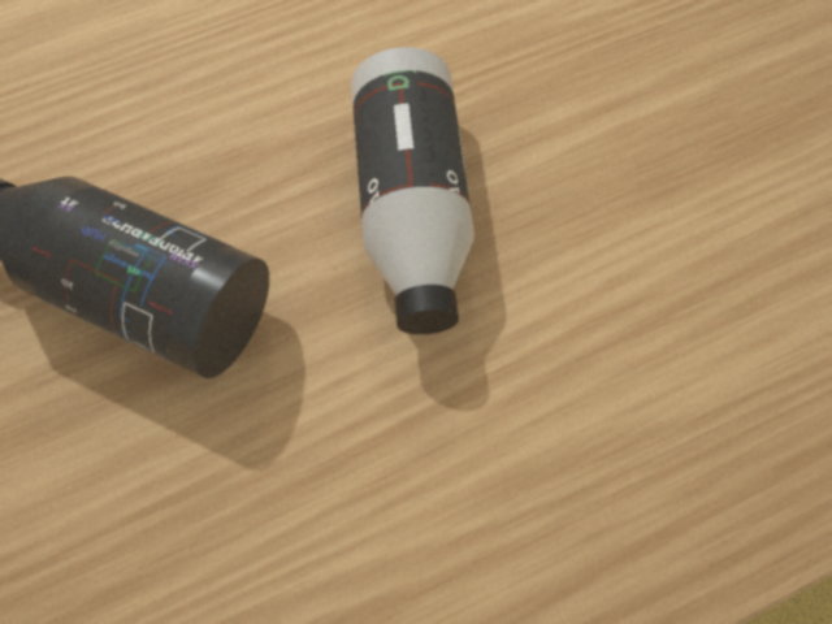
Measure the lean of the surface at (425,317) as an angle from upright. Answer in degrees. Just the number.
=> 0
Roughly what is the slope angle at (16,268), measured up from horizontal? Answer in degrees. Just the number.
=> 60
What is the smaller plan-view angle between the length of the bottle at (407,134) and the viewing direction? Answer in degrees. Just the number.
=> 4
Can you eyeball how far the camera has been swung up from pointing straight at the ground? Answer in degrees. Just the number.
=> 24
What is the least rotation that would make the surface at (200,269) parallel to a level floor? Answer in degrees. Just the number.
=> 10
